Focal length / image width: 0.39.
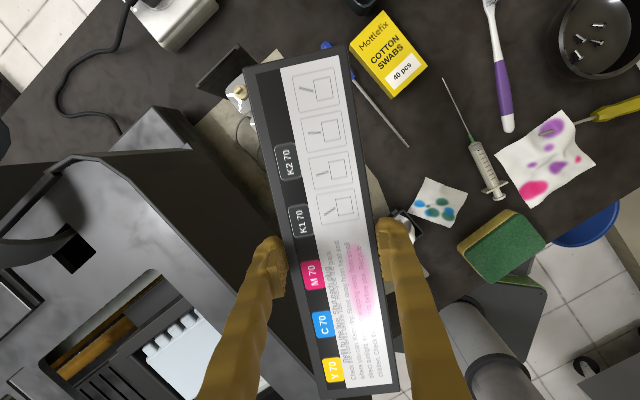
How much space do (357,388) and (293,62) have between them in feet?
0.705

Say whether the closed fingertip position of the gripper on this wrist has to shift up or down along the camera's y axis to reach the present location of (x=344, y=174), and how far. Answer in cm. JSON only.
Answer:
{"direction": "up", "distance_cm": 4.4}

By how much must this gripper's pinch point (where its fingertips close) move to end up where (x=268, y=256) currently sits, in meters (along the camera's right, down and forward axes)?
(-0.036, 0.003, -0.019)

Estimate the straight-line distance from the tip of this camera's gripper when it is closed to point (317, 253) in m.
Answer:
0.010

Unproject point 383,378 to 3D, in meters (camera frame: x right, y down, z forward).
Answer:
(0.044, 0.123, 0.184)

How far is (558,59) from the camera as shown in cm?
32.4

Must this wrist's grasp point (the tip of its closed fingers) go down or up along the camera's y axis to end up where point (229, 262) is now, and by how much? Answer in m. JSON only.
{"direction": "down", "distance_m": 0.022}

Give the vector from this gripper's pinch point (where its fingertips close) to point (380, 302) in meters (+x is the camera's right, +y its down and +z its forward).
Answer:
(0.032, 0.036, 0.001)

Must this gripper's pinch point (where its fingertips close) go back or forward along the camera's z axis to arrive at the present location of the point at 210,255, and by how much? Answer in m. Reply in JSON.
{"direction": "forward", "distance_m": 0.034}

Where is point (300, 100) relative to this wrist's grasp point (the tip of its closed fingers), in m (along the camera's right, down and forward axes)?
(-0.018, -0.084, -0.024)

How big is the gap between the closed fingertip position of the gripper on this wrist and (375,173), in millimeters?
245

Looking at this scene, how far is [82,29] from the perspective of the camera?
371 millimetres

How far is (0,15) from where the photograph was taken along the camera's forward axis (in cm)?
104.5

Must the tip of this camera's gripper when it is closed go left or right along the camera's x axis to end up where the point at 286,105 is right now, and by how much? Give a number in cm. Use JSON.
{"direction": "left", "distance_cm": 2.6}

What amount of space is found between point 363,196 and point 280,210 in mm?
50

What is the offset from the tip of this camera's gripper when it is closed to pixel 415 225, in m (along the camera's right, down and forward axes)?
(0.137, 0.009, 0.230)

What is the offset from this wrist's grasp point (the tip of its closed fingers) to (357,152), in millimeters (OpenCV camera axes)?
(14, -57, -19)

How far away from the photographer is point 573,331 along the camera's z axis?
1.214m

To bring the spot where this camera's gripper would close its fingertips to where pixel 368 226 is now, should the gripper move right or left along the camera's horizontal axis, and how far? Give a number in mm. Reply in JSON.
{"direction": "right", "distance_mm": 22}
